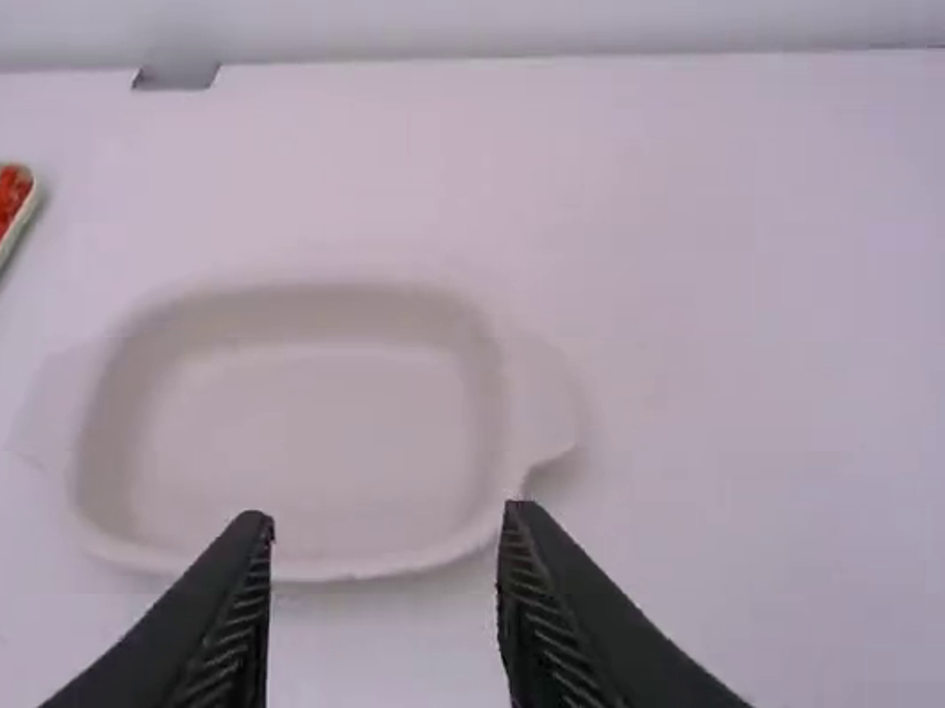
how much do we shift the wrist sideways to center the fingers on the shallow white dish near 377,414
Left: 6 millimeters.

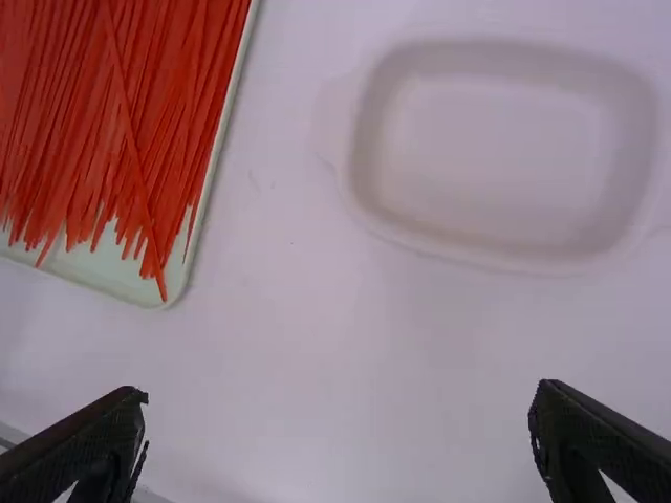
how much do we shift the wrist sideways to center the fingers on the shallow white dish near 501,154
Right: 115 millimeters.

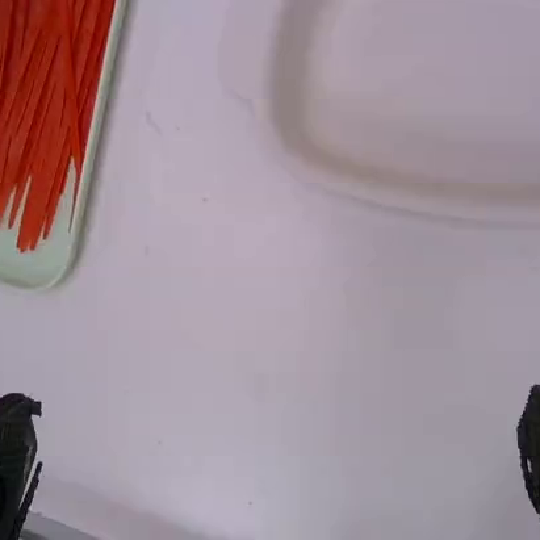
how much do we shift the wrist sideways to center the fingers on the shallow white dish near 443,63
Right: 92 millimeters.

